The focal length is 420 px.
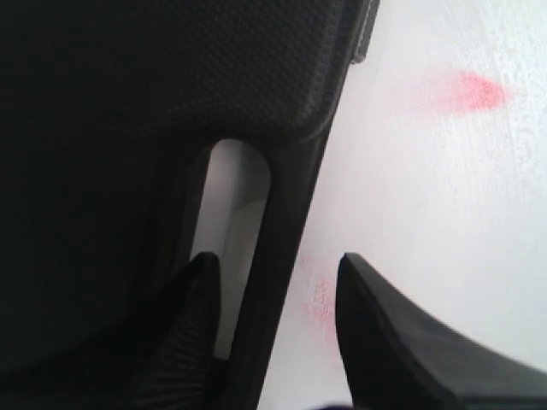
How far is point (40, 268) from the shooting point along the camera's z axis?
0.412 feet

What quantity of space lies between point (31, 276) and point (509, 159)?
0.17m

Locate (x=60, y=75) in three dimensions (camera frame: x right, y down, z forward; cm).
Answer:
(-5.6, -2.9, 11.2)

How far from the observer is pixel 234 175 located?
0.17 metres

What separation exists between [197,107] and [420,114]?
9.1 centimetres

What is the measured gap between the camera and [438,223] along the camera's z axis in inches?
6.68

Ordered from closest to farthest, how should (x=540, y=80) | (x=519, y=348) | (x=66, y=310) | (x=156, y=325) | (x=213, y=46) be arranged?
(x=156, y=325) → (x=213, y=46) → (x=66, y=310) → (x=540, y=80) → (x=519, y=348)

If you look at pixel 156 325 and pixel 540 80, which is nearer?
pixel 156 325

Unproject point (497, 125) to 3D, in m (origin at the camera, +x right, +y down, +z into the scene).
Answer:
(0.084, -0.023, 0.159)

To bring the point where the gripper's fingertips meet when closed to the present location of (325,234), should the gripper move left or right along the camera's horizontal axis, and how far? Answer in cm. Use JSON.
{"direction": "right", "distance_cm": 2.0}

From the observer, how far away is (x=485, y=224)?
0.17m

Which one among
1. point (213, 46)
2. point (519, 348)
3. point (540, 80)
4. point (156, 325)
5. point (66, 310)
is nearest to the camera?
point (156, 325)

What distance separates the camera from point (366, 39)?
149 mm

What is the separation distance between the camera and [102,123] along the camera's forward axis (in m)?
0.11

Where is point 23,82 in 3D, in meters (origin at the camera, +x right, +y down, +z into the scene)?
(-0.066, -0.028, 0.113)

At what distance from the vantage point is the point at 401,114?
16.1cm

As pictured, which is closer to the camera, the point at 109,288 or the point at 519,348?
the point at 109,288

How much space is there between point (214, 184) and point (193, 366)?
95 millimetres

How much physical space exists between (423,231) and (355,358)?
0.09 m

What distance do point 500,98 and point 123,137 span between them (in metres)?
0.13

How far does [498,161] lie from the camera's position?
16.2 centimetres

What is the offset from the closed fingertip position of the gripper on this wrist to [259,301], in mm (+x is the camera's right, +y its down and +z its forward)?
(-6, 4, 21)

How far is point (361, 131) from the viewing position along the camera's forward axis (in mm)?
164

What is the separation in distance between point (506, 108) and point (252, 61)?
0.10 meters

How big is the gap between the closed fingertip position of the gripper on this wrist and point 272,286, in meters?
0.02

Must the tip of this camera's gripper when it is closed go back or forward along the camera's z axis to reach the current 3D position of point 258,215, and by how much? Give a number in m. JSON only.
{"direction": "forward", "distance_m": 0.054}

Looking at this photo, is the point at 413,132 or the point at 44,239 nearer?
the point at 44,239
